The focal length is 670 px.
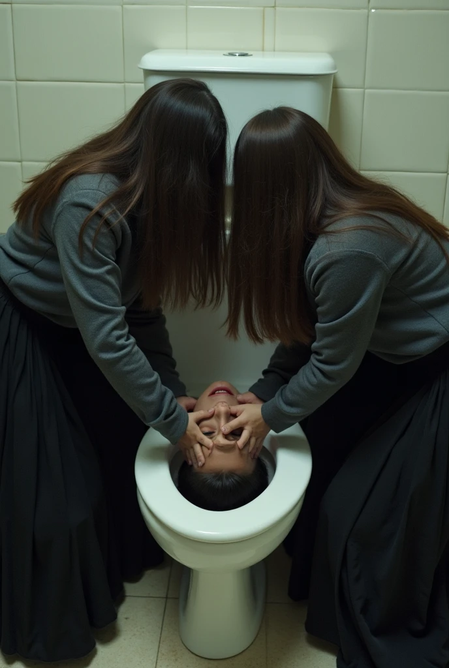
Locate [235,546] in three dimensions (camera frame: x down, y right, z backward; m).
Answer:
(0.33, 0.02, -1.03)

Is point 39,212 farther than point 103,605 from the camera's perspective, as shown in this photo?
No

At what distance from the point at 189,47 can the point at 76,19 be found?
0.82 ft

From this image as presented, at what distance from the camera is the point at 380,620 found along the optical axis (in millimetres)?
1175

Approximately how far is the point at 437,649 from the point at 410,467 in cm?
33

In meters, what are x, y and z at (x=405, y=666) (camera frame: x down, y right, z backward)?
(0.57, 0.31, -1.15)

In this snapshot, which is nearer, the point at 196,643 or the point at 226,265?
the point at 226,265

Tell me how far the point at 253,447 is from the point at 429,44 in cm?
93

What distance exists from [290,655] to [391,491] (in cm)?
39

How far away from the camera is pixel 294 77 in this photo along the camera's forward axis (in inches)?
51.0

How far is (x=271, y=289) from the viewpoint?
104cm

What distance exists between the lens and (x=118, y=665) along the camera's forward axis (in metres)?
1.23

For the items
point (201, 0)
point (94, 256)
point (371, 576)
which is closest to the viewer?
point (94, 256)

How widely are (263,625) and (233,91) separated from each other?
1.05m

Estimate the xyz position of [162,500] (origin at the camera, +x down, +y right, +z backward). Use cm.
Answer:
(27, -10, -107)

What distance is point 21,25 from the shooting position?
144cm

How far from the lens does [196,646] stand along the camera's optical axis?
1.26m

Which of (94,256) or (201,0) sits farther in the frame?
(201,0)

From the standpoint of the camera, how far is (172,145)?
964 millimetres

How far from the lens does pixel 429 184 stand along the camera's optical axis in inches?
59.7

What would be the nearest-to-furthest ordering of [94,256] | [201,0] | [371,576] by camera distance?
1. [94,256]
2. [371,576]
3. [201,0]

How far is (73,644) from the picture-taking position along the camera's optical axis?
1.20 metres

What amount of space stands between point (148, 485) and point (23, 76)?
96 cm
